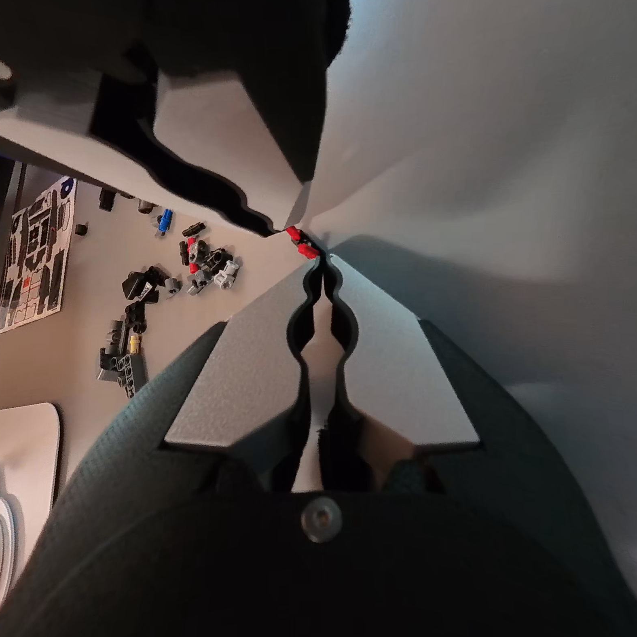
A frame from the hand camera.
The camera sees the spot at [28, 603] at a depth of two inches.
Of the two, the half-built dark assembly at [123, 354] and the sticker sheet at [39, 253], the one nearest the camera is the half-built dark assembly.
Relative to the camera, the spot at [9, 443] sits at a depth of twelve inches.
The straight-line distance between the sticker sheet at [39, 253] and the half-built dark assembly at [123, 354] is nine inches.
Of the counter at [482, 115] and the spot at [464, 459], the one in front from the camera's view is the spot at [464, 459].
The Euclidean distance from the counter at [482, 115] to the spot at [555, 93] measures one inch.
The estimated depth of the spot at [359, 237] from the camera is six inches.
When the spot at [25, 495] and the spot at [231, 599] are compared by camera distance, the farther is the spot at [25, 495].
